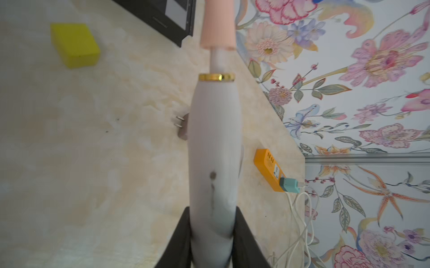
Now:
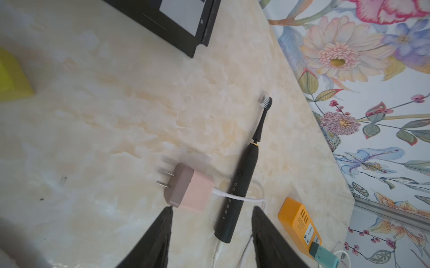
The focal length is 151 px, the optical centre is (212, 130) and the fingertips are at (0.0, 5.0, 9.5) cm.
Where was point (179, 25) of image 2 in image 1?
[176, 23]
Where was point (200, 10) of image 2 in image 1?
[185, 15]
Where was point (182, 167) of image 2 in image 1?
[188, 113]
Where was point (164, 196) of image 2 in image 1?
[179, 136]
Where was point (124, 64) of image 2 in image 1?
[142, 48]
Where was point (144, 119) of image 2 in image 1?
[158, 84]
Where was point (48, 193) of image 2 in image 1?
[110, 128]
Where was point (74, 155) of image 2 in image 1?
[121, 104]
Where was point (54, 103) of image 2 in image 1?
[107, 70]
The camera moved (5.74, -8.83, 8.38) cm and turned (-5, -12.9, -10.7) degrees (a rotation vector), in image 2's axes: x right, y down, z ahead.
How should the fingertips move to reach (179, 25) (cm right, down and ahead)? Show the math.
In image 1: (176, 23)
Lens distortion: small
With the camera's turn undone = (176, 23) rotated by (5, 12.9, 10.7) degrees = (232, 2)
Shift in x = 232 − 179 = 53 px
Pixels from centre = 232 − 212 = 20 px
Depth = (focal length × move right − pixels from centre × move ahead) / shift = (151 × 5.74 − 20 × 8.38) / 53 = (866.74 − 167.6) / 53 = 699.14 / 53 = 13.2 cm
Right of the camera ≈ -2.9 cm
Down from the camera ≈ -8.7 cm
Offset = (right, down, depth) − fingertips = (-2.9, -8.7, 13.2) − (0.0, 5.0, 9.5) = (-2.9, -13.7, 3.7) cm
Between the fingers? no
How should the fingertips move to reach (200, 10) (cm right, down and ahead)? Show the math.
In image 1: (185, 15)
Lens distortion: small
With the camera's turn undone = (185, 15) rotated by (5, 12.9, 10.7) degrees = (243, -8)
Shift in x = 243 − 200 = 43 px
Pixels from centre = 243 − 212 = 31 px
Depth = (focal length × move right − pixels from centre × move ahead) / shift = (151 × 5.74 − 31 × 8.38) / 43 = (866.74 − 259.78) / 43 = 606.96 / 43 = 14.1 cm
Right of the camera ≈ -1.2 cm
Down from the camera ≈ -10.5 cm
Offset = (right, down, depth) − fingertips = (-1.2, -10.5, 14.1) − (0.0, 5.0, 9.5) = (-1.2, -15.5, 4.6) cm
Between the fingers? no
